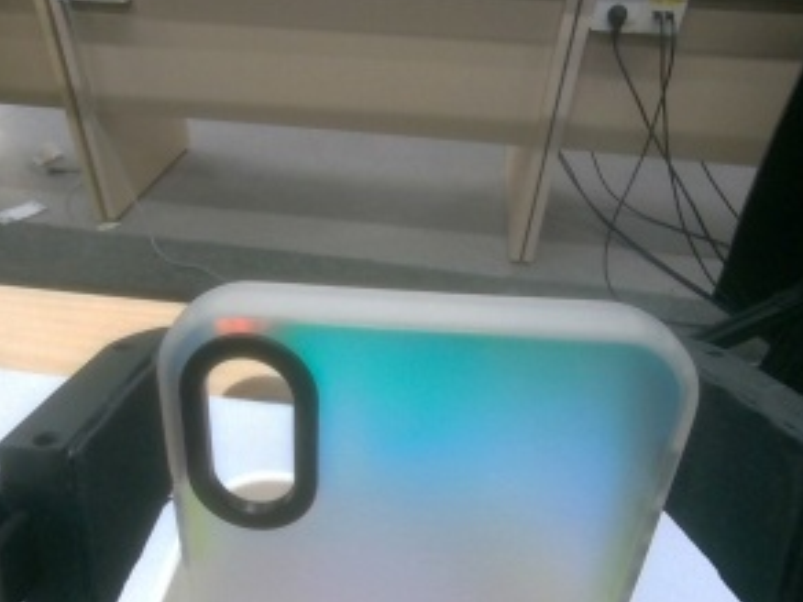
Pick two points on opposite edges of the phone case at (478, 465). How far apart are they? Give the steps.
True size ≈ 6.7 cm
Opposite edges: (171, 465), (675, 465)
Size in pixels = 675 - 171 = 504 px
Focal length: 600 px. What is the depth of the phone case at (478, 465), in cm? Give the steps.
Depth = focal length · true size / size in pixels = 600 · 6.7 / 504 = 8.0 cm
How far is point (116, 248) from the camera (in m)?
1.625
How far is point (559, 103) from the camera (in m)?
1.382
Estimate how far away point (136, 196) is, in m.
1.824
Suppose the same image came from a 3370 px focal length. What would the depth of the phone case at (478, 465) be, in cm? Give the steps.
Depth = focal length · true size / size in pixels = 3370 · 6.7 / 504 = 44.8 cm
